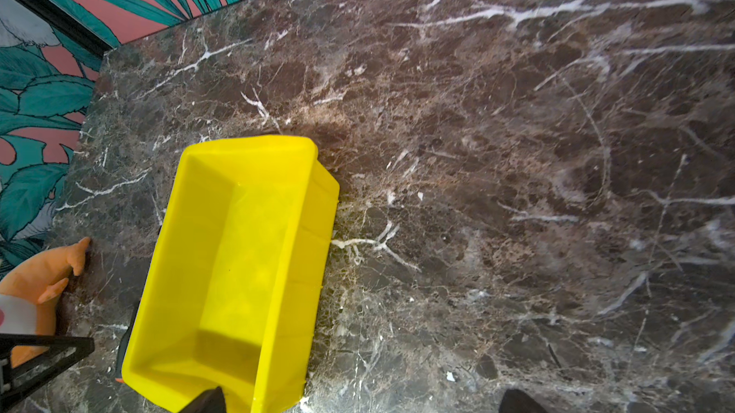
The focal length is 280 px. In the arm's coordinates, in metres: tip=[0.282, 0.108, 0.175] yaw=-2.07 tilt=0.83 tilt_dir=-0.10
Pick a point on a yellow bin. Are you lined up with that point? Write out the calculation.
Yellow bin: at (233, 256)
Going straight down, the gripper lands at: (430, 358)
Gap right in the picture: about -0.226 m
Gap up in the picture: about 0.105 m
Picture right, in the arm's axes = (cos(yaw), sin(yaw)) = (cos(-2.07), sin(-2.07)) = (-0.479, -0.878)
Picture up, in the arm's axes = (-sin(yaw), cos(yaw)) = (0.878, -0.479)
Move = gap right * picture right + gap up * picture up = -0.226 * (-0.479, -0.878) + 0.105 * (0.878, -0.479) = (0.200, 0.148) m
Target = tip + move = (0.282, 0.108) + (0.200, 0.148) = (0.482, 0.256) m
Distance to move = sqrt(0.200^2 + 0.148^2) = 0.249 m
Lined up (within 0.02 m)? 0.249 >= 0.02, so no
